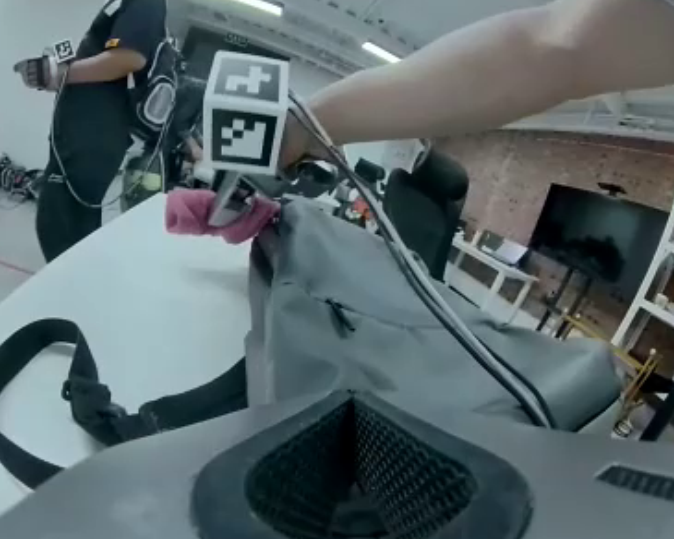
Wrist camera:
Input: Give me the depth of pixel [222, 17]. Don't use digits.
Output: three thousand one hundred seventy-two millimetres
Input: Estimate the distance that separates pixel [296, 139] and the cloth at [185, 213]. Don't use digits.
Output: one hundred fifty-eight millimetres
Input: Pixel [565, 139] vs the cloth at [185, 213]: how much deeper into the scene is the first? Don't use digits.
Output: two thousand two hundred forty-one millimetres
Input: whats closer to the camera pixel [296, 139] or pixel [176, 207]
Output: pixel [296, 139]
